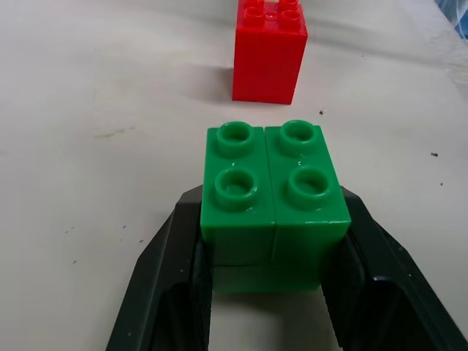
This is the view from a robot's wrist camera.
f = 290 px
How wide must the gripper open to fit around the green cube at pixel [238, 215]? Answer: In reality, the green cube at pixel [238, 215] is 16 millimetres wide.
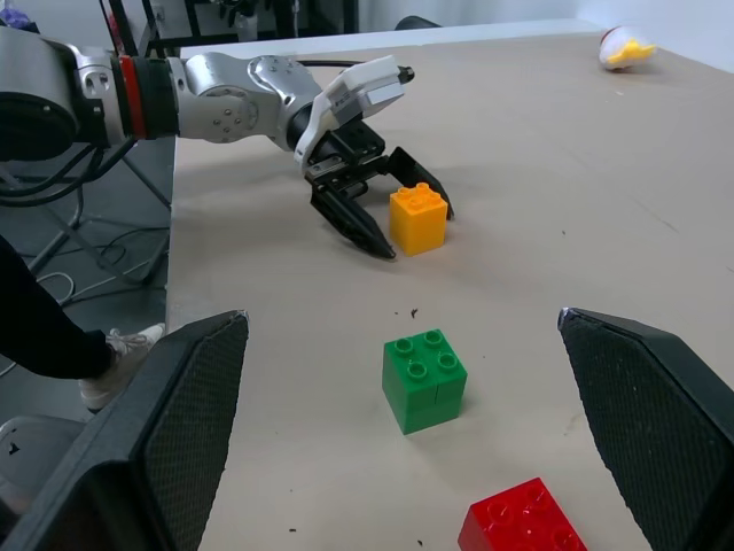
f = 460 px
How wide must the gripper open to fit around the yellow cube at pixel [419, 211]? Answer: In reality, the yellow cube at pixel [419, 211] is 40 millimetres wide.
